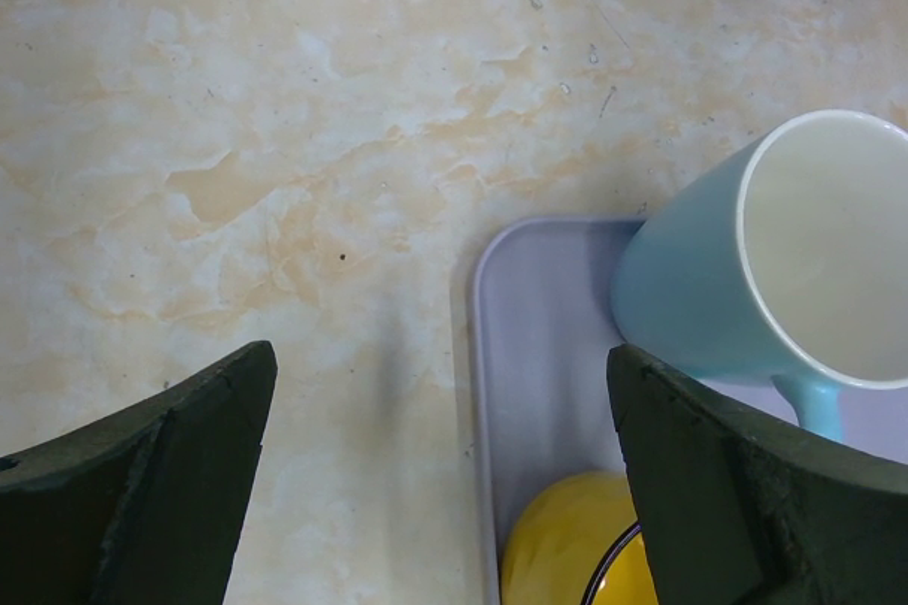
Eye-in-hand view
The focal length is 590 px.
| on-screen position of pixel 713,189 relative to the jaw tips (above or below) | above |
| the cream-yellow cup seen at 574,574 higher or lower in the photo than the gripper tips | lower |
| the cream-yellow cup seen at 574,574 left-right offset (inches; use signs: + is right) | 1.5 |
